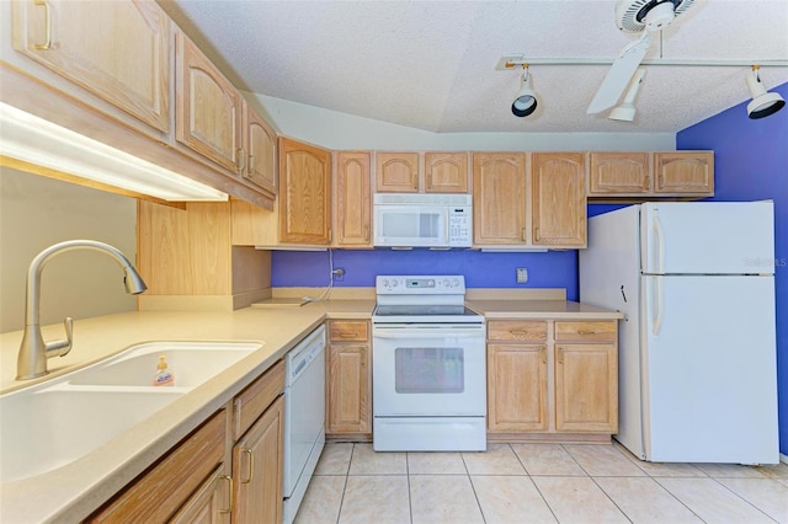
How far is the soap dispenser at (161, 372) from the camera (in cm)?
115.1
